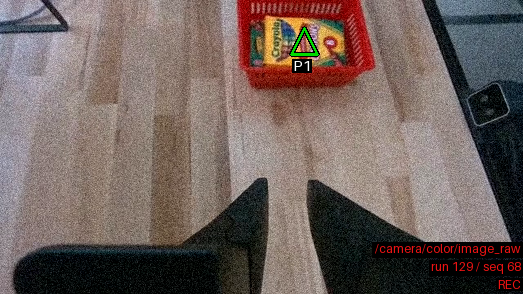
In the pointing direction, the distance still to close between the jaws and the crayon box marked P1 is 24.8cm.
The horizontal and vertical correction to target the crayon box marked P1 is 3.9cm right and 6.9cm up.
